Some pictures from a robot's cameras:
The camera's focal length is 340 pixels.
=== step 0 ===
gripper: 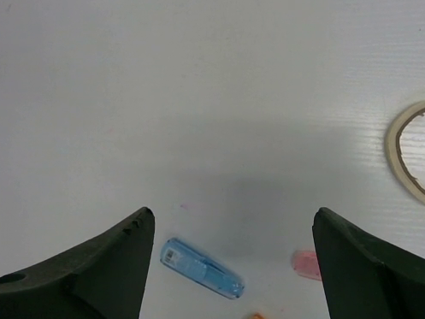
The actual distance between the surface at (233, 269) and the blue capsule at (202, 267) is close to 28 mm.
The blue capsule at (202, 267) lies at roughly 304 mm from the camera.
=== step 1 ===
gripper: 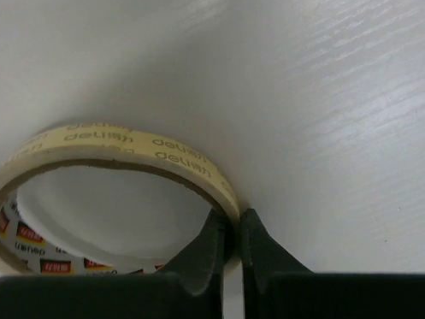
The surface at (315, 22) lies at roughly 109 mm from the camera.
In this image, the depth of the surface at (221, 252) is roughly 96 mm.
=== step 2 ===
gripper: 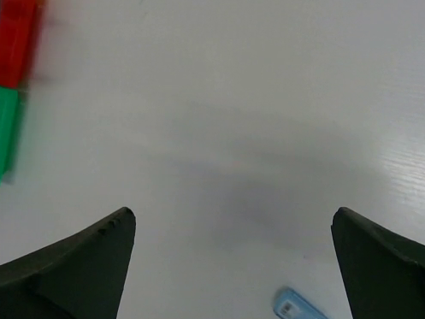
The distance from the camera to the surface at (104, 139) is 385 mm.
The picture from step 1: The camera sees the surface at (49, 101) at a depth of 130 mm.
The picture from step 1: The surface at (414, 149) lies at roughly 126 mm from the camera.
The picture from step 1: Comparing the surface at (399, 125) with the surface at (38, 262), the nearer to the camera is the surface at (399, 125).
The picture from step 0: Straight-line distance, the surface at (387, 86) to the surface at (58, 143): 326 mm.
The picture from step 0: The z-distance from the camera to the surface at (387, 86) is 254 mm.
